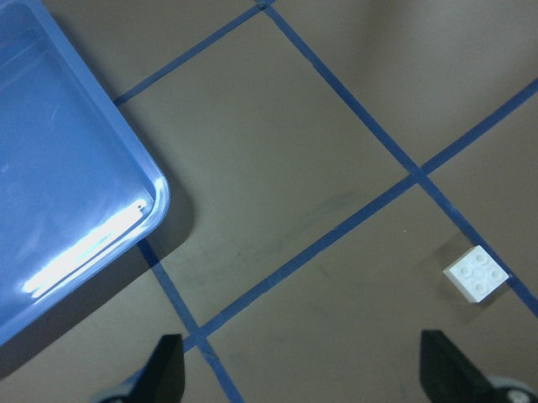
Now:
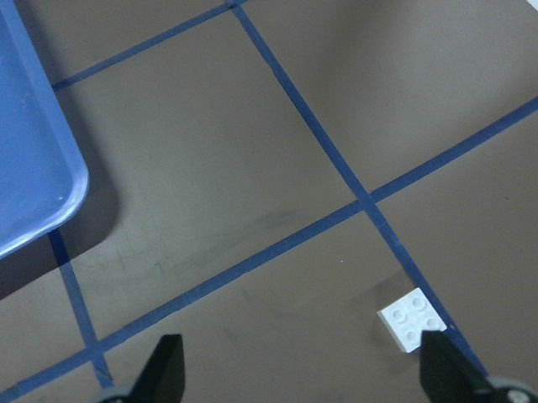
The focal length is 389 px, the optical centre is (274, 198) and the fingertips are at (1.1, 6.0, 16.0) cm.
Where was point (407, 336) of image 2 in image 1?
[476, 288]
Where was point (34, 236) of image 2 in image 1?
[129, 244]
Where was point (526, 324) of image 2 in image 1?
out of view
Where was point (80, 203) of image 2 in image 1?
[166, 209]
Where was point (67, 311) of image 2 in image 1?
[167, 305]
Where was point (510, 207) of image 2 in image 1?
out of view
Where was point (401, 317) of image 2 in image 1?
[468, 273]
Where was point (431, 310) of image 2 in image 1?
[494, 263]
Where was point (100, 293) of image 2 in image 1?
[193, 286]
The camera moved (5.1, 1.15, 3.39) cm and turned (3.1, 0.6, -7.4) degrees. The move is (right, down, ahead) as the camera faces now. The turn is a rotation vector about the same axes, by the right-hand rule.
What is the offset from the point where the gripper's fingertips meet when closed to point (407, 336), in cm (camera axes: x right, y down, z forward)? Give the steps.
Same point in image 1: (476, 288)
Lens distortion: small
With the camera's turn undone = (476, 288) rotated by (-3.1, -0.6, 7.4) degrees = (459, 335)
Shift in x = 459 − 407 = 52 px
Pixels from centre = 459 − 274 = 185 px
Depth = (focal length × move right − pixels from centre × move ahead) / shift = (389 × 5.1 − 185 × 3.39) / 52 = (1983.9 − 627.15) / 52 = 1356.75 / 52 = 26.1 cm
Right of the camera = (x − centre x) × depth / focal length = (407 − 274) × 26.1 / 389 = 8.9 cm
Down from the camera = (y − centre y) × depth / focal length = (336 − 198) × 26.1 / 389 = 9.3 cm
From the fingertips = (right, down, depth) − fingertips = (8.9, 9.3, 26.1) − (1.1, 6.0, 16.0) = (7.8, 3.3, 10.1) cm
If I closed now, would that point be between the fingertips? no
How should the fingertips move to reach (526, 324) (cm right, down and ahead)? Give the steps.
Same point in image 1: out of view, so can't triangulate
Estimated depth ≈ 27.5 cm
Right of the camera ≈ 18.0 cm
Down from the camera ≈ 9.0 cm
From the fingertips = (right, down, depth) − fingertips = (18.0, 9.0, 27.5) − (1.1, 6.0, 16.0) = (16.9, 3.0, 11.5) cm
If I closed now, would that point be between the fingertips? no
